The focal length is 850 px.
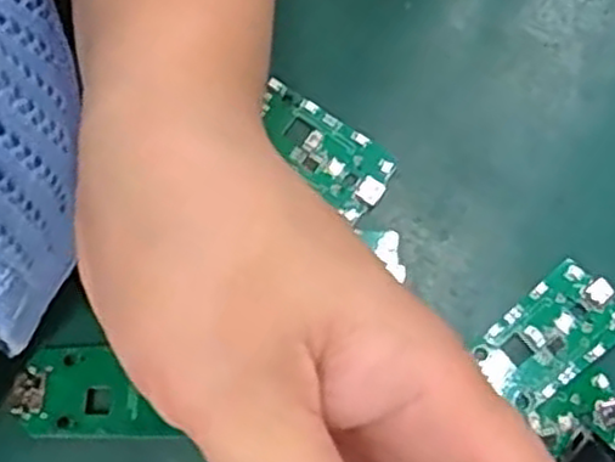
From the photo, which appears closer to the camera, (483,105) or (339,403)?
(339,403)

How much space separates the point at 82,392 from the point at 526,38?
0.20 metres

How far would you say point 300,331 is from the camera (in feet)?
0.46

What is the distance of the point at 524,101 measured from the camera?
0.30 metres

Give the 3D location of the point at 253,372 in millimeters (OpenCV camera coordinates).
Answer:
(-8, 23, 136)

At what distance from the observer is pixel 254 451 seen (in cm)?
13.9

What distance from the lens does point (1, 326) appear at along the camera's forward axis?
235 millimetres

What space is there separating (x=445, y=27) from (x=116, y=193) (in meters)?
0.19

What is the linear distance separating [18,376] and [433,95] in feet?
0.56

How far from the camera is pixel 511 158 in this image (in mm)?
299

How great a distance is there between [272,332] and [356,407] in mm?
23

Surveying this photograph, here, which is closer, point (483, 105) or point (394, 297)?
point (394, 297)

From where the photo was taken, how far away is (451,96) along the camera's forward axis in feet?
1.00

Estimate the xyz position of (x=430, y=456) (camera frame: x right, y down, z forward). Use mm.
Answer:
(22, 41, 151)

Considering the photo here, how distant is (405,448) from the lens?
15.2 cm

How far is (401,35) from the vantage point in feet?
1.01

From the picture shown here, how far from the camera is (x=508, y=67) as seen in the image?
12.10 inches

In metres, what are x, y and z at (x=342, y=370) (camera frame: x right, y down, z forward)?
(0.006, 0.024, 0.146)

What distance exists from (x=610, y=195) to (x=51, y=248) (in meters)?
0.19

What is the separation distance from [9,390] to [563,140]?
207 millimetres
